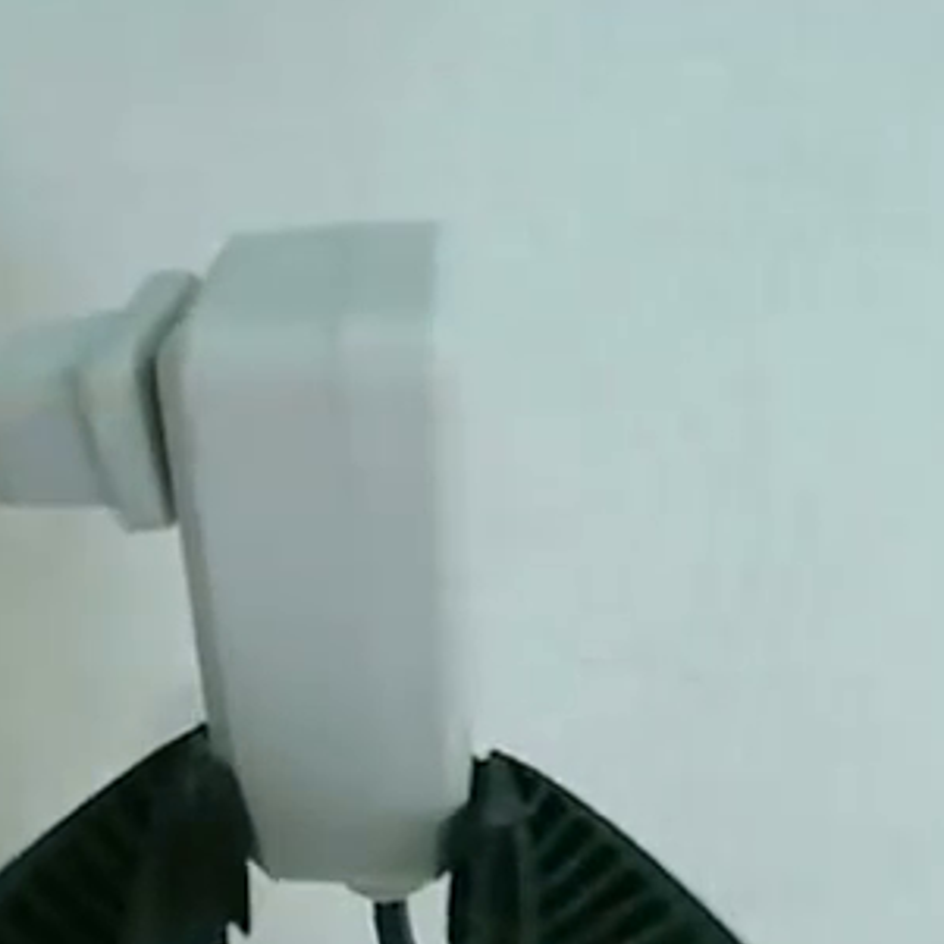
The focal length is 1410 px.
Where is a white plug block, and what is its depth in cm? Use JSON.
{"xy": [299, 377], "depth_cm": 10.4}
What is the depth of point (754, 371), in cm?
23.0
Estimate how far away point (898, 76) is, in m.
0.25
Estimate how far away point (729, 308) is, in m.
0.23
